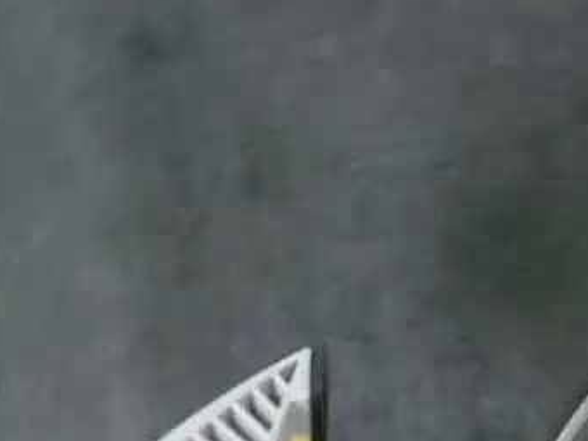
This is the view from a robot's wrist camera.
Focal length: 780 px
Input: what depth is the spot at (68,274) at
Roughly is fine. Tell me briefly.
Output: The distance between the lens and the spot at (68,274) is 18 centimeters.
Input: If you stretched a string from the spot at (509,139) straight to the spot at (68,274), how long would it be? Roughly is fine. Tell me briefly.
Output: The spot at (68,274) lies at a distance from the spot at (509,139) of about 10 centimeters.
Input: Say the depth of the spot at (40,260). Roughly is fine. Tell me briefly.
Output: In this image, the depth of the spot at (40,260) is roughly 19 centimeters.
